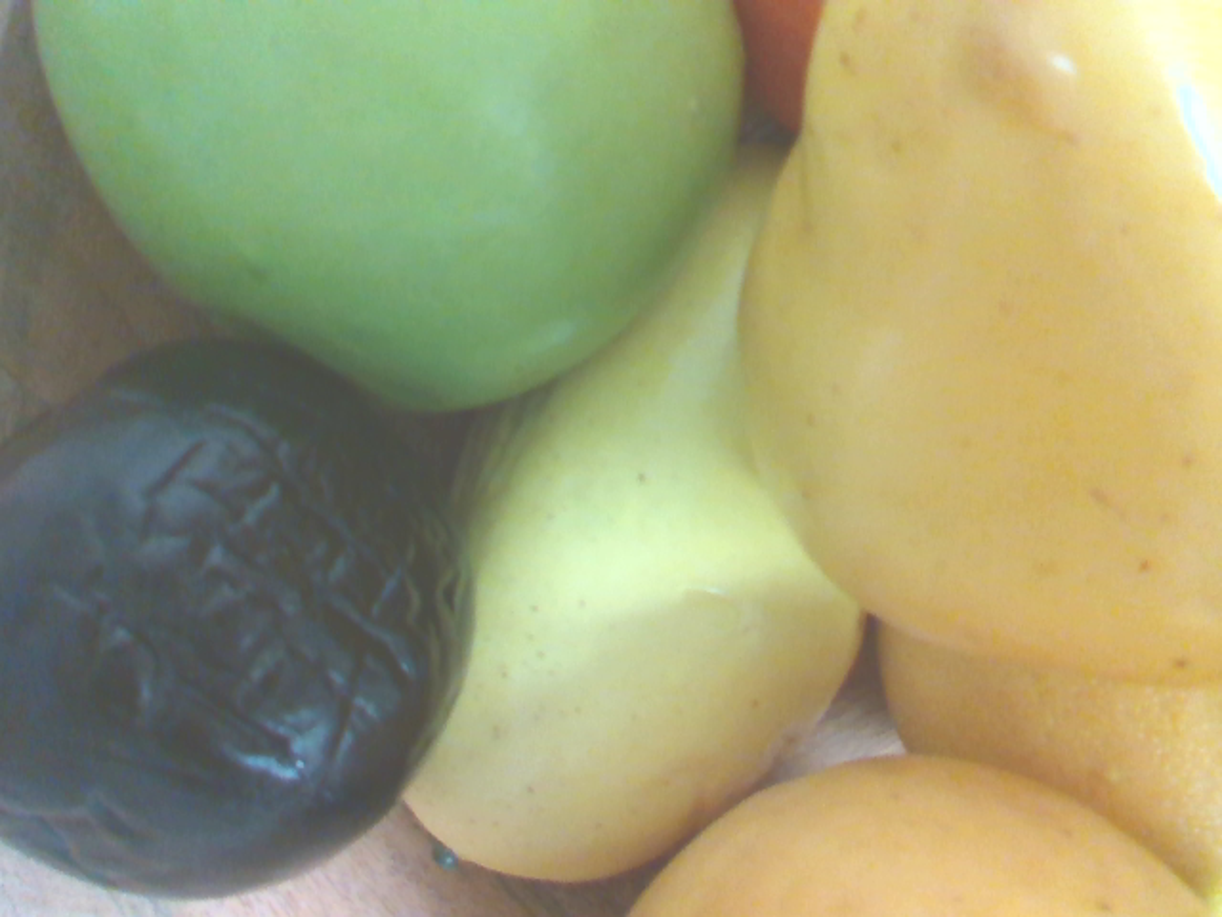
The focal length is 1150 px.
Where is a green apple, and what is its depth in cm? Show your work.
Pixel: (401, 172)
Edge pixels: (107, 205), (705, 205)
Apparent size = 705 - 107 = 598 px
Real size ≈ 7.5 cm
Distance from the camera = focal length * real size / apparent size = 1150 * 7.5 / 598 = 14.4 cm
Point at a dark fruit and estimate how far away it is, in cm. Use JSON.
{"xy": [212, 631], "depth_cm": 12.9}
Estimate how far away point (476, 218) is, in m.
0.14
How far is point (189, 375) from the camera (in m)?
0.14
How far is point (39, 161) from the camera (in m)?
0.18
